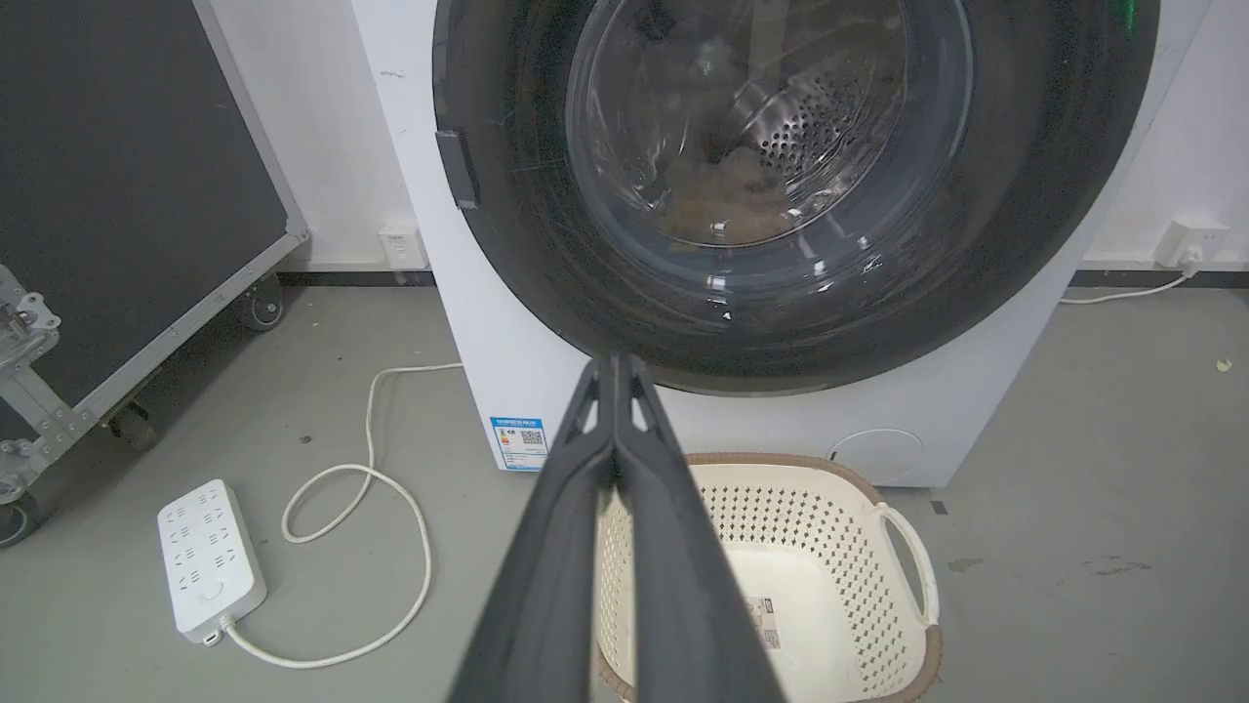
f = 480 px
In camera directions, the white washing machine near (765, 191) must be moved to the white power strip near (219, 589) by 0.633 m to the left, 0.445 m down and 0.141 m forward.
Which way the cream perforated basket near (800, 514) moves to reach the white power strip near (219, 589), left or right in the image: left.
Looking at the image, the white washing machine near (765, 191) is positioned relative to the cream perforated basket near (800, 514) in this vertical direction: up.
